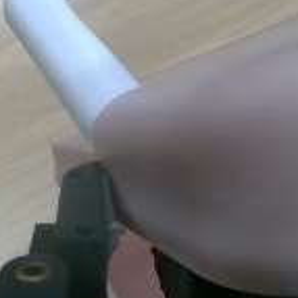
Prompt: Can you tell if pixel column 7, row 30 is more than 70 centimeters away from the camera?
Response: No

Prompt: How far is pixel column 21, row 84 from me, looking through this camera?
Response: 35.7 centimeters

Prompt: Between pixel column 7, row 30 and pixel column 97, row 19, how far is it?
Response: 7.8 centimeters

